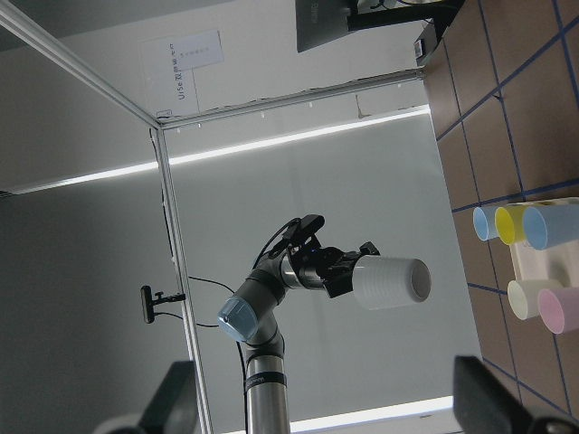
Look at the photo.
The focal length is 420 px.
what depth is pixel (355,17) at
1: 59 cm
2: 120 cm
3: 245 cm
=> 2: 120 cm
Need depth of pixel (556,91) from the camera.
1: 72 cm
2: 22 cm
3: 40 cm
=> 1: 72 cm
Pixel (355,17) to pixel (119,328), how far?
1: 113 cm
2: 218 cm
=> 2: 218 cm
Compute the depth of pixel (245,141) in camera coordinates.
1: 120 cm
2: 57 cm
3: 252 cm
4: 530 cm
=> 3: 252 cm
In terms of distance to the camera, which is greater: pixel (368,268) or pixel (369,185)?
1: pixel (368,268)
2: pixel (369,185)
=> 2: pixel (369,185)
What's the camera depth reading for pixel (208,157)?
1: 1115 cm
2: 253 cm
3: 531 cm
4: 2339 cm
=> 2: 253 cm
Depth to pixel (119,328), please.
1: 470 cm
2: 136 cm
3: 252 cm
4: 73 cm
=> 3: 252 cm
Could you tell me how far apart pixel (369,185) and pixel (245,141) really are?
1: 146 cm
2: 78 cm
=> 2: 78 cm
